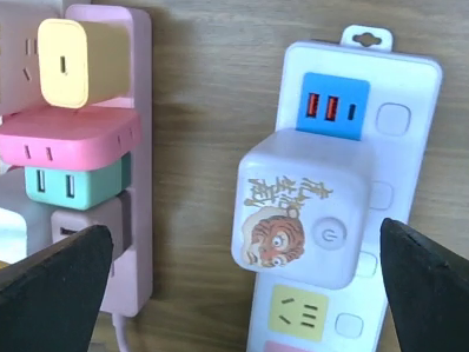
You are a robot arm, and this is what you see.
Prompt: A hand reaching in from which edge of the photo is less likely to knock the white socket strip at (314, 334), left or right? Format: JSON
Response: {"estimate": "left"}

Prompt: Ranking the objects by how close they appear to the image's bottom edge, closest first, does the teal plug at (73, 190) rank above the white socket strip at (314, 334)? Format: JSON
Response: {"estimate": "no"}

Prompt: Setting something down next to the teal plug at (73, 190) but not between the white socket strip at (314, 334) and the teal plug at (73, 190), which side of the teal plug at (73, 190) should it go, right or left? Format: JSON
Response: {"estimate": "left"}

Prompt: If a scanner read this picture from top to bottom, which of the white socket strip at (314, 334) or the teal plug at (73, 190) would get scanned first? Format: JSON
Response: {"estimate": "the teal plug"}

